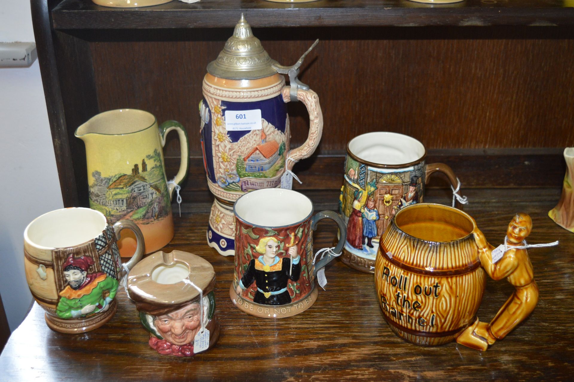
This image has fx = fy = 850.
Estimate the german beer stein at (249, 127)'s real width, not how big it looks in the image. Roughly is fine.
125 mm
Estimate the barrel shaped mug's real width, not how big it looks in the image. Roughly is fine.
127 mm
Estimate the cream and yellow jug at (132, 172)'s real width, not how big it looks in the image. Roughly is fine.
109 mm
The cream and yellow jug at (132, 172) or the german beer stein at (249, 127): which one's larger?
the german beer stein
